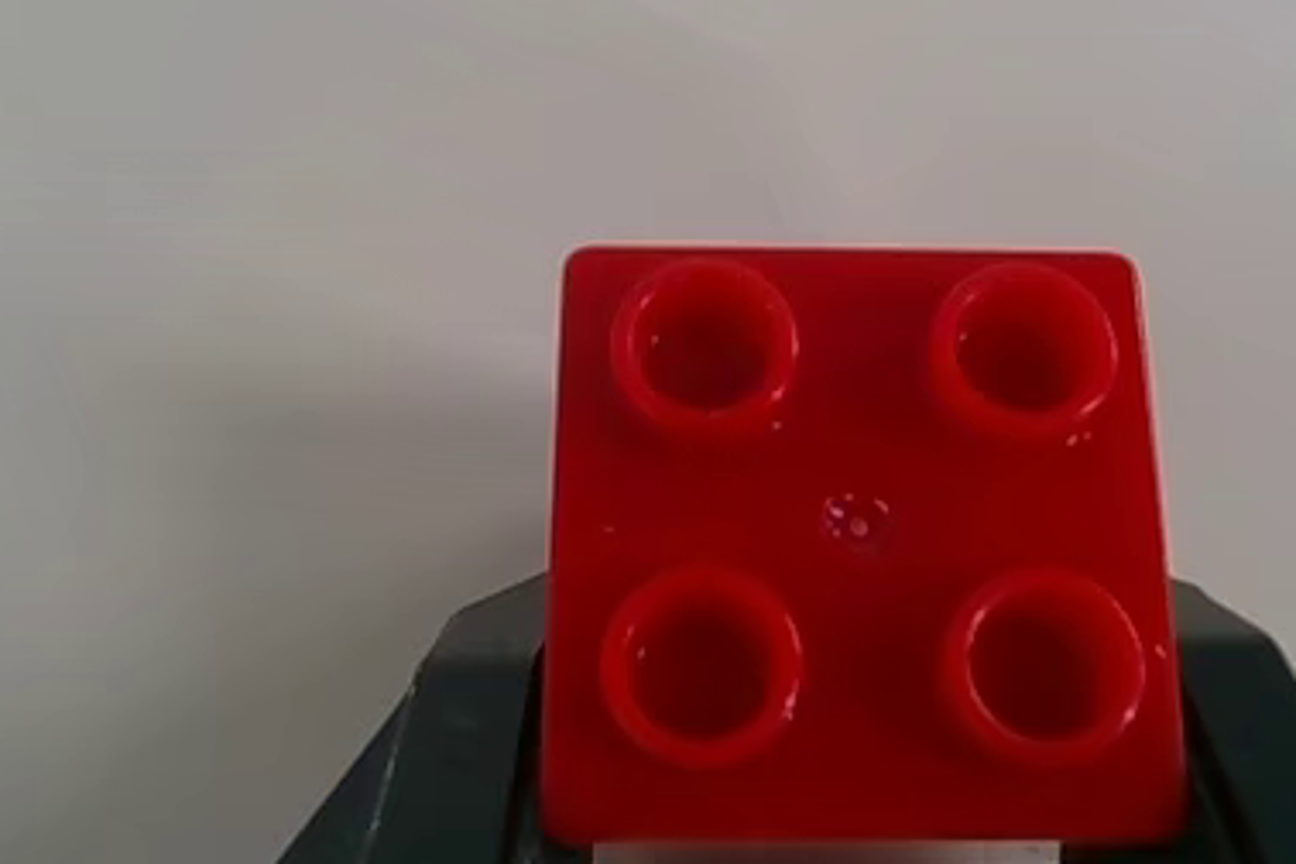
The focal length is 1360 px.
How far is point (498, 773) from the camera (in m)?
0.07
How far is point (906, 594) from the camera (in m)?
0.07
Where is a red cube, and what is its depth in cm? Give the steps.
Pixel: (858, 560)
Edge pixels: (553, 545), (1164, 545)
Size in the image = 1164 - 553 = 611 px
True size ~ 3.3 cm
Depth = focal length * true size / size in the image = 1360 * 3.3 / 611 = 7.3 cm
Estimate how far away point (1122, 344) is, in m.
0.08
